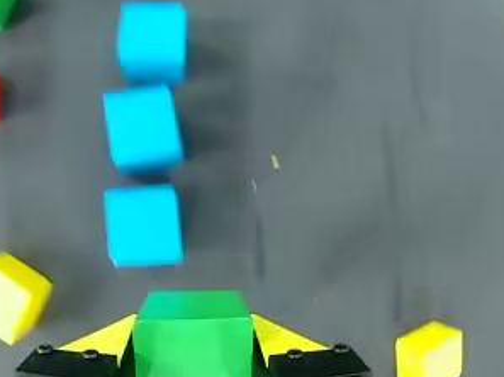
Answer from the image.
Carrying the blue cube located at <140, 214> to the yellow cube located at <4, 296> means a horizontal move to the left in the frame.
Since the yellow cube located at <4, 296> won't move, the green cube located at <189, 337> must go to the left in the image to meet it.
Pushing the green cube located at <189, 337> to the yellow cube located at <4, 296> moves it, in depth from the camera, farther
